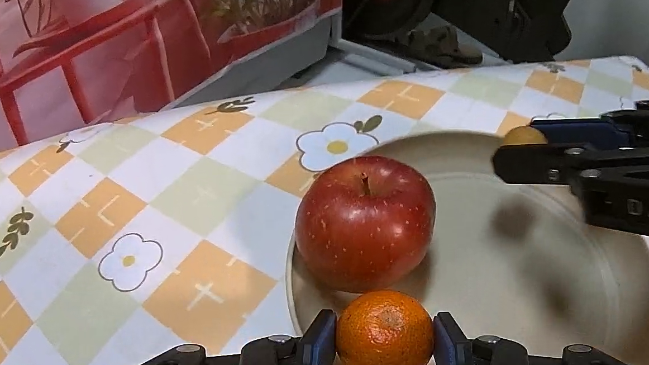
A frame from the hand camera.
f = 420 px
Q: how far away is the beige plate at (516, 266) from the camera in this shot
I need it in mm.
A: ~222 millimetres.
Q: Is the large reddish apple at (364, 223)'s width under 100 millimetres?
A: Yes.
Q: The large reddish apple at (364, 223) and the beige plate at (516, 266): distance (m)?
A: ~0.102 metres.
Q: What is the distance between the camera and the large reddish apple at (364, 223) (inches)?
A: ~6.6 inches.
